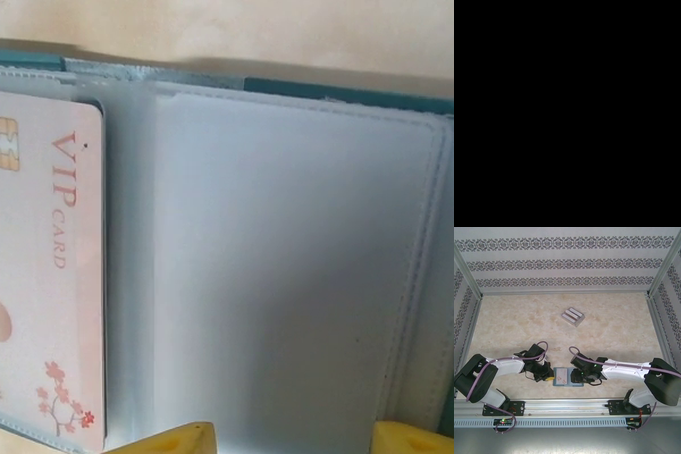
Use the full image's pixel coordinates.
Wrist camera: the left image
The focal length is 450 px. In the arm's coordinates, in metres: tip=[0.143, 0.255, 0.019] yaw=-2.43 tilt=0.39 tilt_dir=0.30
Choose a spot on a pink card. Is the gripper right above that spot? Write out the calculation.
Pink card: pixel (25, 259)
Spot straight below the gripper: (306, 423)
Offset right in the image ~ -0.071 m
Offset up in the image ~ 0.034 m
Image right, in the arm's axes = (cos(yaw), sin(yaw)) = (cos(-2.43), sin(-2.43)) = (-0.757, -0.653)
Image up, in the arm's axes = (-sin(yaw), cos(yaw)) = (0.653, -0.757)
Move = offset right * image right + offset up * image up = -0.071 * (-0.757, -0.653) + 0.034 * (0.653, -0.757) = (0.076, 0.021) m
Target = tip + move = (0.143, 0.255) + (0.076, 0.021) = (0.219, 0.276) m
Length of the move = sqrt(0.076**2 + 0.021**2) = 0.079 m
Lined up (within 0.02 m)? 0.079 >= 0.02, so no
